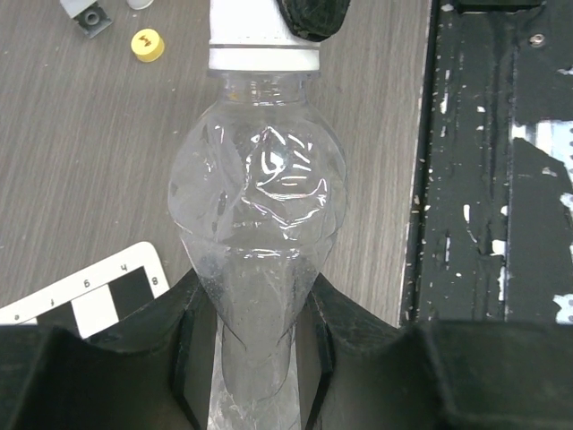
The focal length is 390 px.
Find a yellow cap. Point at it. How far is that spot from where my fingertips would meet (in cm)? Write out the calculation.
Where the fingertips would meet: pixel (252, 263), depth ≈ 14.9 cm
Yellow cap: pixel (148, 45), depth ≈ 37.8 cm
Ahead = object depth - fingertip depth = 37.8 - 14.9 = 22.9 cm
Right of the fingertips ≈ -10.7 cm
Down from the fingertips ≈ -18.6 cm
Straight-line distance = √(ahead² + right² + down²) = √(22.9² + (-10.7)² + (-18.6)²) = 31.4 cm
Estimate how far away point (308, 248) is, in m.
0.104
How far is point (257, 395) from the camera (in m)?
0.118
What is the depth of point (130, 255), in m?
0.340
